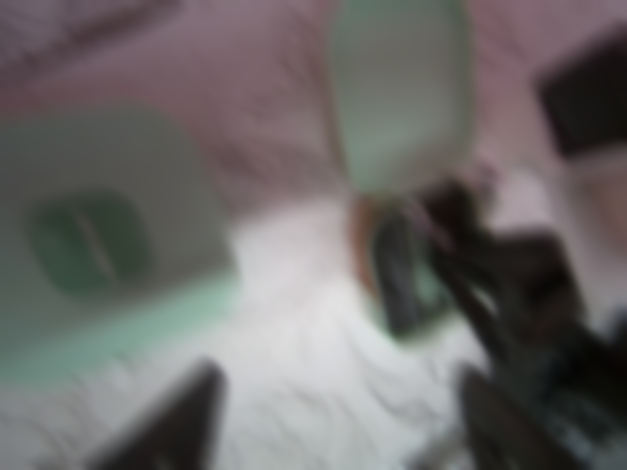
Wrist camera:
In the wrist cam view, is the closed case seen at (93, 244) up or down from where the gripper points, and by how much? Up 1.2 inches
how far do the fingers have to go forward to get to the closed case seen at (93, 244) About 1.6 inches
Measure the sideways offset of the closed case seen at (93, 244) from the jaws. Left 4.4 inches
